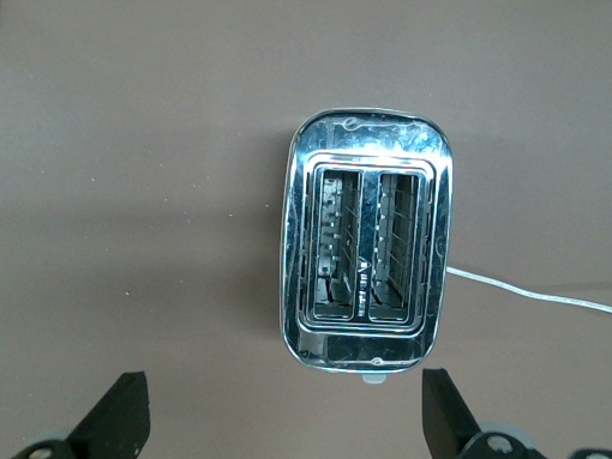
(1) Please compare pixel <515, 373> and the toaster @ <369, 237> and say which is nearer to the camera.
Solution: the toaster @ <369, 237>
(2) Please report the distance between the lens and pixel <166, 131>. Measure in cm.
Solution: 59.2 cm
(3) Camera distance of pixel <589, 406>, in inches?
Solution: 25.3 in
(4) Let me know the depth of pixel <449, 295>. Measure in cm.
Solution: 62.1 cm
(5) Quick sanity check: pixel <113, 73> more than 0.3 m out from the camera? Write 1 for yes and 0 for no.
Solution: 1
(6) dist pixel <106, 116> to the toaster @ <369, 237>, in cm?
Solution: 38.1 cm
